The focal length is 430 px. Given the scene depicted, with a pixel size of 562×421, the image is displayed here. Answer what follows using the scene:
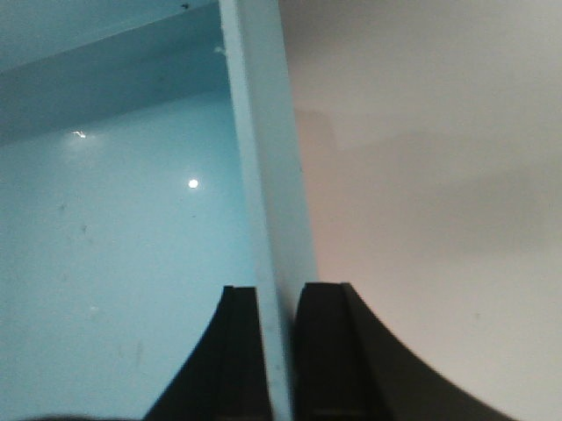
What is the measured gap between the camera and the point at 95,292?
8.56 inches

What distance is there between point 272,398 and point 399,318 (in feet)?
0.855

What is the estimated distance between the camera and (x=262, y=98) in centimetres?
12.6

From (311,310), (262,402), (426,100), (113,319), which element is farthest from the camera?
(426,100)

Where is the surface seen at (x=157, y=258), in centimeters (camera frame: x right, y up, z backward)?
(-5.9, -3.0, -21.0)

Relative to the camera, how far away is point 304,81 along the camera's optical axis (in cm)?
37.3

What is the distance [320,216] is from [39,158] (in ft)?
0.663

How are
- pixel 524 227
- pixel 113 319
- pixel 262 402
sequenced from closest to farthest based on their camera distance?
pixel 262 402, pixel 113 319, pixel 524 227

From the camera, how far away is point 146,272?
0.211m

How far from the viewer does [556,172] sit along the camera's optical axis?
285 millimetres

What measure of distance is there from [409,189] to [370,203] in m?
0.031

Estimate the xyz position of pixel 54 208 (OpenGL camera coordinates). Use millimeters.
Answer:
(-119, -6, -231)

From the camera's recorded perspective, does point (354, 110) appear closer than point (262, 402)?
No

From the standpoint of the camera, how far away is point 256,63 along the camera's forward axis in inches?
4.90

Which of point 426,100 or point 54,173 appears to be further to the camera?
point 426,100

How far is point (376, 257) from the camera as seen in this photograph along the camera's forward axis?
0.329 m

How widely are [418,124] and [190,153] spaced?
191 mm

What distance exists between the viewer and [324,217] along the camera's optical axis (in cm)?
34.9

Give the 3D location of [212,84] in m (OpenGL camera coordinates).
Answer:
(-0.033, 0.055, -0.215)

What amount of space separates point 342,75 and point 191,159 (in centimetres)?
19.2

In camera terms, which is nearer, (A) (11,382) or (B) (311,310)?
(B) (311,310)

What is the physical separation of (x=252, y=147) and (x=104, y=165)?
0.484 feet

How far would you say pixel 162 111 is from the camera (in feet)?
0.721
